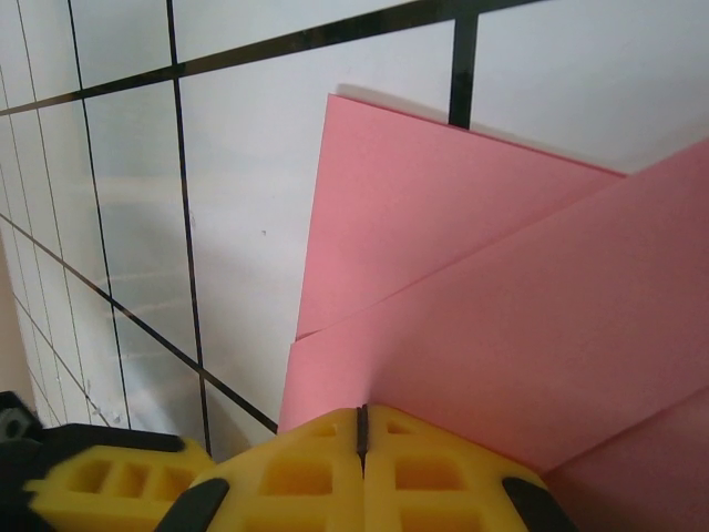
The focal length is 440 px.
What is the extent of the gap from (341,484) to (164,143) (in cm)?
12.6

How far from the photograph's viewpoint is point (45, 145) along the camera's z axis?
268mm

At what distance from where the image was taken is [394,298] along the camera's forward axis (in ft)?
0.28

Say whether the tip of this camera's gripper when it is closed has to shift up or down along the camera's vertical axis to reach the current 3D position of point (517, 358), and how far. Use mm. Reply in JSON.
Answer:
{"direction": "up", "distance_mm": 21}

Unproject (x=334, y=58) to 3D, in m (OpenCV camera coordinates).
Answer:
(-0.004, -0.041, 0.084)

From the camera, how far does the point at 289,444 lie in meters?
0.07

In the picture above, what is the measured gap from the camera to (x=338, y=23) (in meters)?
0.08

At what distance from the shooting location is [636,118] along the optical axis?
5.1 centimetres

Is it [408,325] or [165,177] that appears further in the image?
[165,177]

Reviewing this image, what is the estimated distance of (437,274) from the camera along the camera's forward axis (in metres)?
0.08

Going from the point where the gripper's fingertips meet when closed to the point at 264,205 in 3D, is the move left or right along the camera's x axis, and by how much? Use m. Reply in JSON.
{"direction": "left", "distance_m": 0.025}

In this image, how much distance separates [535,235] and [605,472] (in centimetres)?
3.5

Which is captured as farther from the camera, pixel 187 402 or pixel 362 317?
pixel 187 402

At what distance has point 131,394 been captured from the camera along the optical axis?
23.2 cm

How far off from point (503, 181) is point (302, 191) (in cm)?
4.8

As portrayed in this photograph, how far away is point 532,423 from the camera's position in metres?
0.07

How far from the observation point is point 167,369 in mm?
184

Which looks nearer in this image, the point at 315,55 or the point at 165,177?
the point at 315,55

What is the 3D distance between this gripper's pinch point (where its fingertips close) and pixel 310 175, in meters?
0.06

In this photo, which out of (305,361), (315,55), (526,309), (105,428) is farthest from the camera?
(105,428)

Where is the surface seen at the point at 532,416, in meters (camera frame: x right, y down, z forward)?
(0.028, 0.023, 0.068)

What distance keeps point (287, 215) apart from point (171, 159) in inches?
2.52

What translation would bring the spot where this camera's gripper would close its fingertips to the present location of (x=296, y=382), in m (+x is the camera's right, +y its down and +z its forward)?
(-0.017, -0.006, 0.020)

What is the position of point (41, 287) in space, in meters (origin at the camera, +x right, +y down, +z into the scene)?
(-0.270, 0.015, 0.375)

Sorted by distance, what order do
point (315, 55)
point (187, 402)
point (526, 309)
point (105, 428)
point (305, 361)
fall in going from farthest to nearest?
point (187, 402), point (105, 428), point (305, 361), point (315, 55), point (526, 309)

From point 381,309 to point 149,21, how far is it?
4.82 inches

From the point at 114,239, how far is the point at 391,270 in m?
0.17
